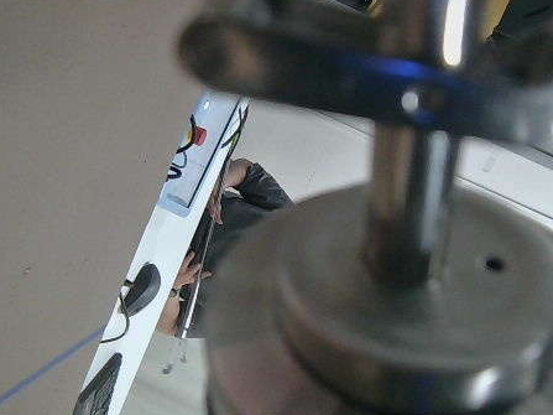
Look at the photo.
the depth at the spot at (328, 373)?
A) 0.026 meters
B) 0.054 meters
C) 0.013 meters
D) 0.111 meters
D
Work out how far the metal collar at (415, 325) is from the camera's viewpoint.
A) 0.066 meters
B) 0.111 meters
B
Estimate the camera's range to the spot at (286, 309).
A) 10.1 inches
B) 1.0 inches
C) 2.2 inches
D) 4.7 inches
D
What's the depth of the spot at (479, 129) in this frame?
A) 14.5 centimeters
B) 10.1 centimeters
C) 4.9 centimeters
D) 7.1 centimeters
B
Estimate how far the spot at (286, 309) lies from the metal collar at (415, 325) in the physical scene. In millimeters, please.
27 millimeters
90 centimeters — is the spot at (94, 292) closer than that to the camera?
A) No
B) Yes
B
